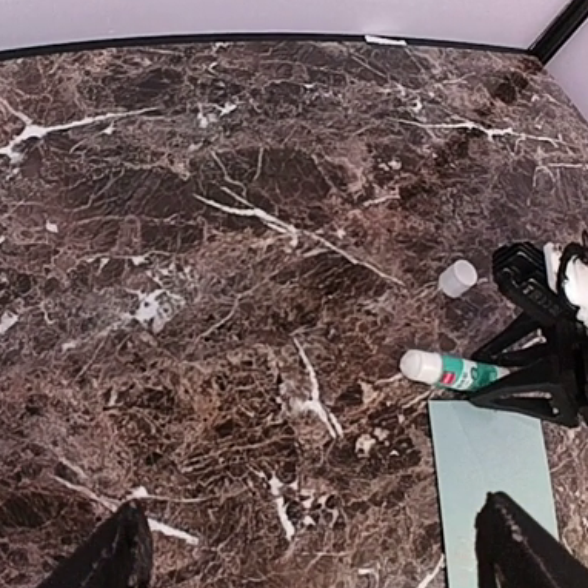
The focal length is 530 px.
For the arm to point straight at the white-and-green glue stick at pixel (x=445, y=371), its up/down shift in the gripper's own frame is 0.13m down.
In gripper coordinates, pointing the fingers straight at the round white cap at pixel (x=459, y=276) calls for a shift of 0.12m to the right and 0.10m down.
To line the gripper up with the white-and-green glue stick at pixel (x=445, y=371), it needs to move 0.09m to the right.
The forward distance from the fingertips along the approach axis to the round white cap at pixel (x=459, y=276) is 0.30m.
